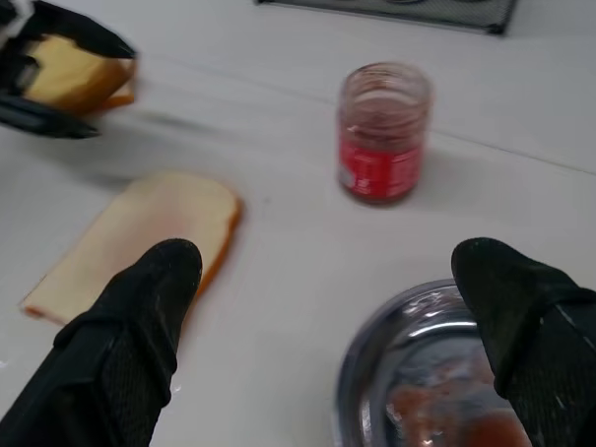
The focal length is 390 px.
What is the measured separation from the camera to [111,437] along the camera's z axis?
0.059m

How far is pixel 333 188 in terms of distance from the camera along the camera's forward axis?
0.959ft

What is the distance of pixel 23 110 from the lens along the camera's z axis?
233mm

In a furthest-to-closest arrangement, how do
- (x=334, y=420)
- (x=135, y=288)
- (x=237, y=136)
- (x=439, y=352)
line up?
(x=237, y=136) > (x=439, y=352) > (x=334, y=420) > (x=135, y=288)

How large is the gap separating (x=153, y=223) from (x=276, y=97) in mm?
173

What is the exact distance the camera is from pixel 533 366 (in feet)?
0.236

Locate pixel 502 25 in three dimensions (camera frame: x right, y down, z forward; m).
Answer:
(0.211, -0.205, 0.404)

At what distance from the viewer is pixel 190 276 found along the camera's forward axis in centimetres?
9.4

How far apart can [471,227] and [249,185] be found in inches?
6.33

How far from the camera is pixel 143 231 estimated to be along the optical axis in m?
0.268

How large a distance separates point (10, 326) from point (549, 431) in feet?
0.955

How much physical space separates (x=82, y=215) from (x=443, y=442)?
28.6cm

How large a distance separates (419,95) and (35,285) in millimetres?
280

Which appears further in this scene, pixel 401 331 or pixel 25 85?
pixel 25 85

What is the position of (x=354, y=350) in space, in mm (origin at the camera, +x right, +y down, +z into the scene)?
(29, 65, 199)

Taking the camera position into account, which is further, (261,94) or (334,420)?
(261,94)

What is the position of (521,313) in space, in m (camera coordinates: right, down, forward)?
(0.042, 0.017, 0.074)

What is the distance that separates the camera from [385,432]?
186 millimetres

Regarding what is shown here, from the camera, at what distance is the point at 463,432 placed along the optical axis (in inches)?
7.39

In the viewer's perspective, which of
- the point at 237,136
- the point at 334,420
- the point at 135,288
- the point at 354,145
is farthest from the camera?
the point at 237,136

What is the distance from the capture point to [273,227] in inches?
10.77

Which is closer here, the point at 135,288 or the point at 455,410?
the point at 135,288

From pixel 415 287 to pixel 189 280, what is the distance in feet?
0.526
